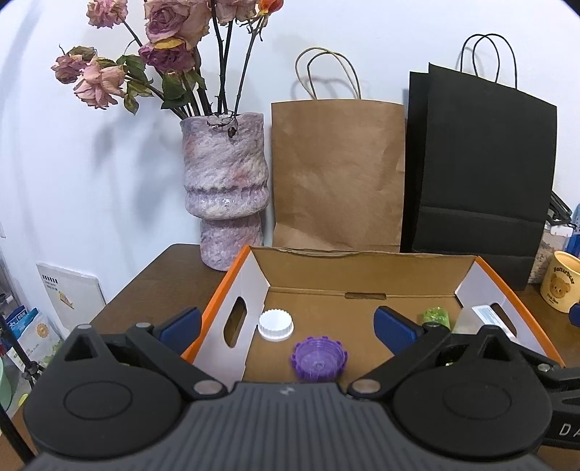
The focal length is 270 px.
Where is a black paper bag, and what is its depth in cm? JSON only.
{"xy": [482, 174], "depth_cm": 29.8}
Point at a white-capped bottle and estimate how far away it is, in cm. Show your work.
Pixel: (276, 325)
Edges: (257, 325), (294, 325)
Span in pixels = 294 − 257 = 37 px
Physical span ≈ 4.1 cm
Depth = focal length × physical span / span in pixels = 270 × 4.1 / 37 = 29.9 cm
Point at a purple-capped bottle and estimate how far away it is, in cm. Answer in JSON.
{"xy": [319, 359], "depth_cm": 23.5}
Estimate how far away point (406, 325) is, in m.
0.104
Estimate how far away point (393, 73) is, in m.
0.354
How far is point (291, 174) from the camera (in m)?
0.406
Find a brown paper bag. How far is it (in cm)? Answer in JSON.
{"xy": [337, 174], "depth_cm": 37.9}
